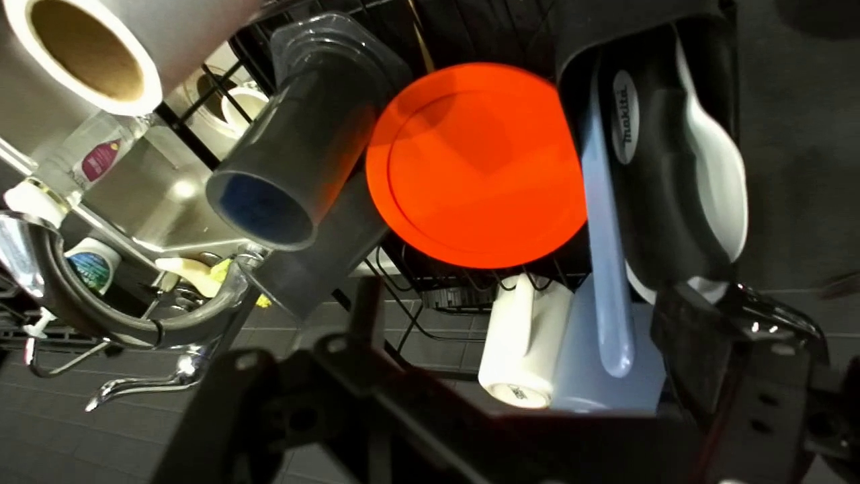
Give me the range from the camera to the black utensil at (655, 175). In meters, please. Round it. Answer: 0.19 meters
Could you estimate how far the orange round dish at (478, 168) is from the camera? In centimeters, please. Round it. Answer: 35 centimeters
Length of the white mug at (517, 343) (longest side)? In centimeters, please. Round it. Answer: 12 centimeters
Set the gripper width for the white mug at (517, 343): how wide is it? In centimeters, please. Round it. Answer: 7 centimeters
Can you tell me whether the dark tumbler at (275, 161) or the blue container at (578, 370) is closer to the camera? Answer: the dark tumbler
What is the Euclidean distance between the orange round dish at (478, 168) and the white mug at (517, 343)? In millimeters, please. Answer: 170 millimeters
